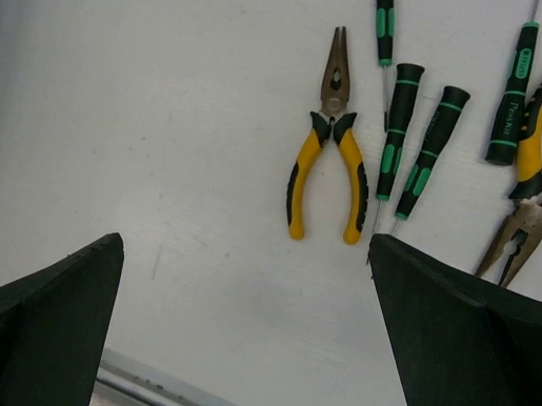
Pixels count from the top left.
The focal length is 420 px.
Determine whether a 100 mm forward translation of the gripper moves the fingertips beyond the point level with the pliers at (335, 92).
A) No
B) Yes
A)

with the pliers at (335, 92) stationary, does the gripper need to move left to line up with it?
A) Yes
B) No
B)

